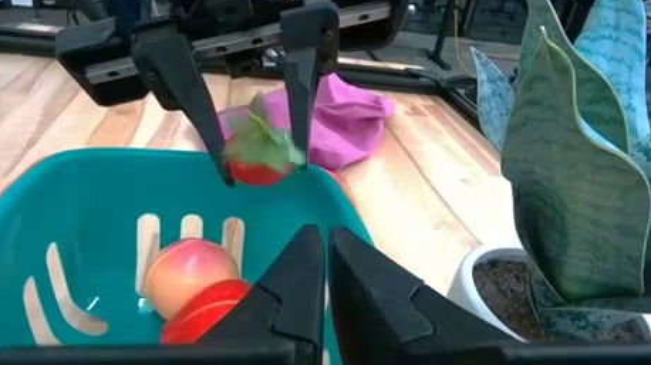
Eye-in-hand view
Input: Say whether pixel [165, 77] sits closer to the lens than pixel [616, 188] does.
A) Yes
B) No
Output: B
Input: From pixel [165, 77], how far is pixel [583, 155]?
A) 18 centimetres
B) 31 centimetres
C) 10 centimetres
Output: A
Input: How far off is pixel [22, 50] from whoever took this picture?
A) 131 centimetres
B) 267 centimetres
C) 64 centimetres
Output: C
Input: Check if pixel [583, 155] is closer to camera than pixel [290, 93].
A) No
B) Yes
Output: B
